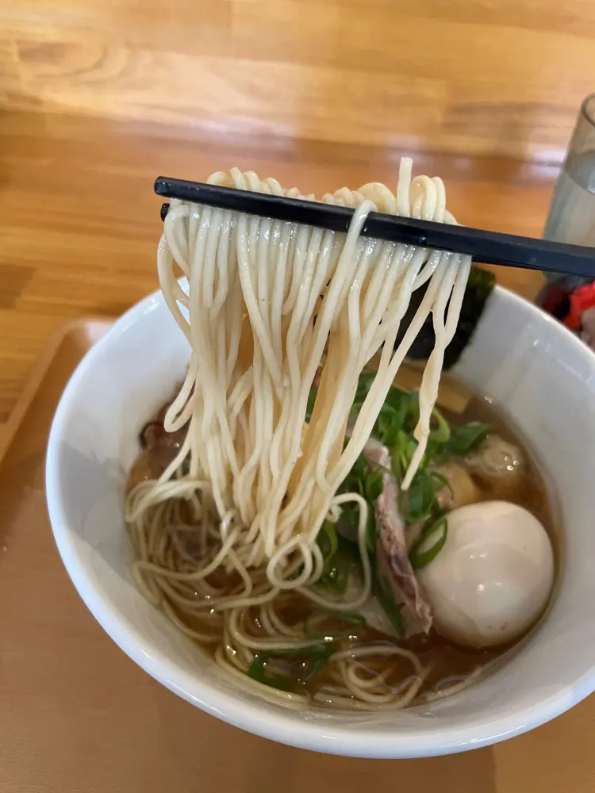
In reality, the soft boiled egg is 1.8 in wide.
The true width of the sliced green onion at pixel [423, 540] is 0.3 in.
